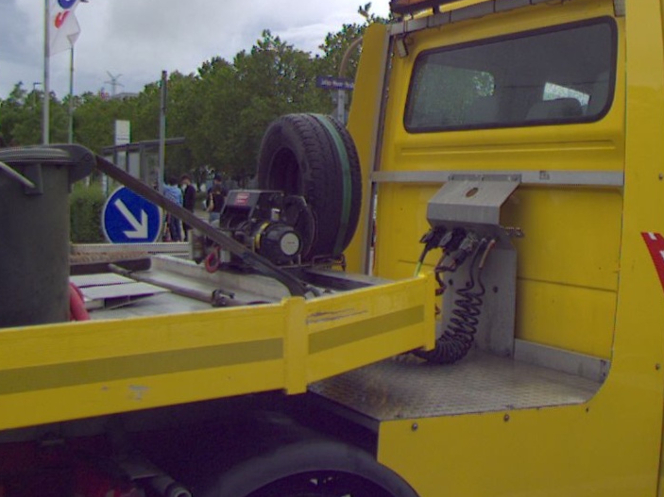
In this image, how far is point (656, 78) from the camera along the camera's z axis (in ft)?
10.3

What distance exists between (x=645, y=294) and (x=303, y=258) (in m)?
1.22

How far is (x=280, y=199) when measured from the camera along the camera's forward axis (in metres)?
3.36

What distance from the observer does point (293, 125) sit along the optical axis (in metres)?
3.35

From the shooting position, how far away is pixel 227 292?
3065 mm

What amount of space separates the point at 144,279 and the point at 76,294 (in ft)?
1.61

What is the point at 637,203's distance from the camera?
3096mm

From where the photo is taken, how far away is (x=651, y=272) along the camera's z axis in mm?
3111

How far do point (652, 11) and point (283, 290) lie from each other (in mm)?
1571

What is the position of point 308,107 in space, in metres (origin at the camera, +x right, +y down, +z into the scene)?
(-0.08, -0.51, 3.45)

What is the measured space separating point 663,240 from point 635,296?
225 mm

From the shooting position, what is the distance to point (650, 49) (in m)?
3.14

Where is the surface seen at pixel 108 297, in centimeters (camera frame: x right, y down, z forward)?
(-68, 14, 289)

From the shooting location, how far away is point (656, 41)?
3.14 metres

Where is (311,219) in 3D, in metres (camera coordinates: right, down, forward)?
(-0.07, -0.11, 3.43)

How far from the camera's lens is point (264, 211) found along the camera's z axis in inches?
129
